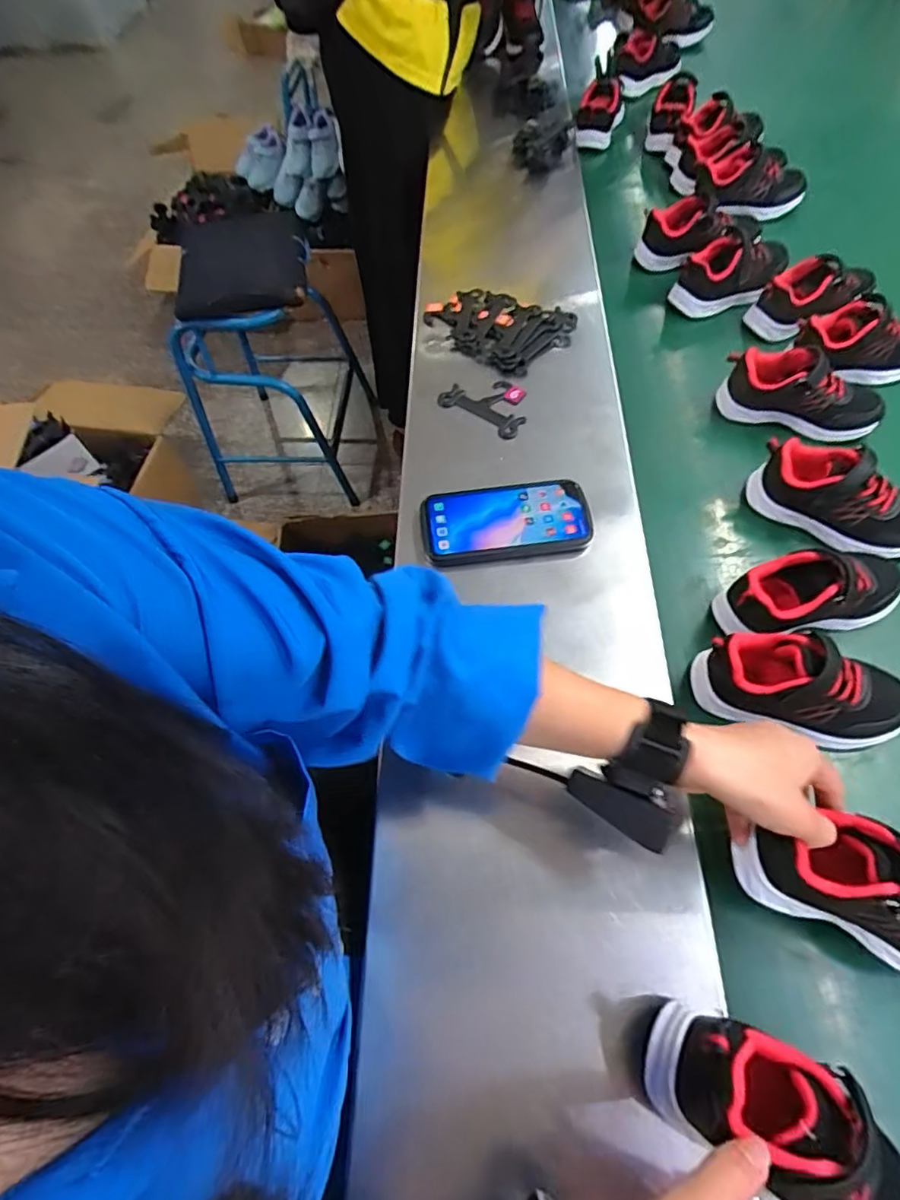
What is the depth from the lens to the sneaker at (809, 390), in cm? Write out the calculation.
Opposite edges: (726, 378), (885, 412)
True size parallel to the image plane ≈ 17.6 cm
Apparent size = √((885 - 726)² + (412 - 378)²) = 163 px
Focal length ≈ 570 px
Distance = focal length × true size / apparent size = 570 × 17.6 / 163 = 61.5 cm
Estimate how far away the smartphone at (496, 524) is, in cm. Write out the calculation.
Opposite edges: (421, 535), (591, 515)
True size parallel to the image plane ≈ 17.0 cm
Apparent size = √((591 - 421)² + (535 - 515)²) = 171 px
Distance = focal length × true size / apparent size = 570 × 17.0 / 171 = 56.7 cm
